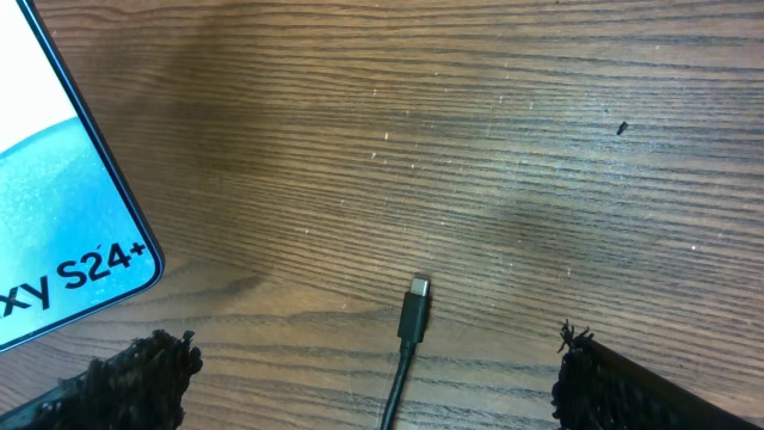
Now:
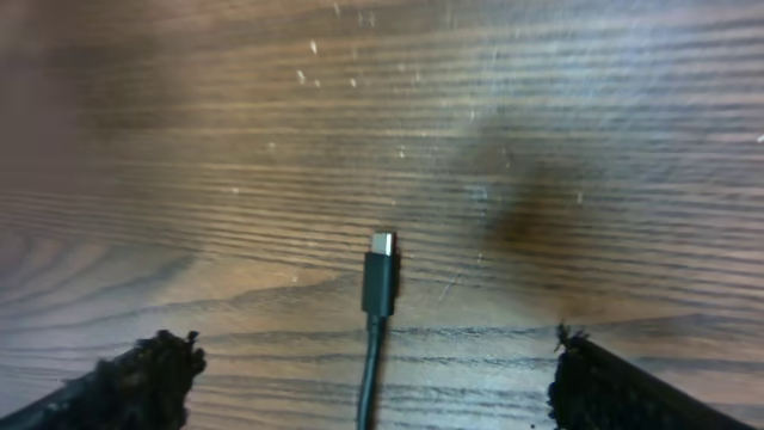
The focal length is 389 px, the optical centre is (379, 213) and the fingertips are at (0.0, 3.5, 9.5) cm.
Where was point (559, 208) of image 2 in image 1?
[553, 277]
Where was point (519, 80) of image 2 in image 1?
[533, 183]
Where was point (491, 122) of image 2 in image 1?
[510, 209]
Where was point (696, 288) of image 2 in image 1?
[647, 348]
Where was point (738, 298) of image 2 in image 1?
[676, 358]
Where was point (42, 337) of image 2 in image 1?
[109, 330]
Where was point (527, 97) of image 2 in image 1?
[537, 196]
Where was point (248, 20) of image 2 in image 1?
[338, 108]
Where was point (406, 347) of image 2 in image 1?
[427, 371]
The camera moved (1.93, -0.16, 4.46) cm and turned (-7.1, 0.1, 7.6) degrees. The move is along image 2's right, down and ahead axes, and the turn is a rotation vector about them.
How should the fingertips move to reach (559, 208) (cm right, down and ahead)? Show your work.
Match in image 1: (553, 277)
Lens distortion: small
Corrected for the turn = (553, 277) rotated by (7.1, -0.1, -7.6) degrees = (554, 205)
Parallax in x = 554 - 559 = -5 px, too small to triangulate
Depth by eye ≈ 11.3 cm
Right of the camera = (x - centre x) × depth / focal length = (559 - 379) × 11.3 / 389 = 5.2 cm
Down from the camera = (y - centre y) × depth / focal length = (208 - 213) × 11.3 / 389 = -0.1 cm
Offset = (right, down, depth) - fingertips = (5.2, -0.1, 11.3) - (0.0, 3.5, 9.5) = (5.2, -3.6, 1.8) cm
Between the fingers? no
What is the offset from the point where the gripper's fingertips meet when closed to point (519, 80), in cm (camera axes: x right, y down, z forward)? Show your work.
Match in image 1: (533, 183)
Lens distortion: small
Corrected for the turn = (533, 183) rotated by (7.1, -0.1, -7.6) degrees = (527, 113)
Parallax in y = 113 - 80 = 33 px
Pixels from centre = 113 - 213 = -100 px
Depth = (focal length × move down - pixels from centre × move ahead) / parallax = (389 × (-0.16) - (-100) × 4.46) / 33 = (-62.24 - (-446)) / 33 = 383.76 / 33 = 11.6 cm
Right of the camera = (x - centre x) × depth / focal length = (519 - 379) × 11.6 / 389 = 4.2 cm
Down from the camera = (y - centre y) × depth / focal length = (80 - 213) × 11.6 / 389 = -4.0 cm
Offset = (right, down, depth) - fingertips = (4.2, -4.0, 11.6) - (0.0, 3.5, 9.5) = (4.2, -7.5, 2.1) cm
Between the fingers? no
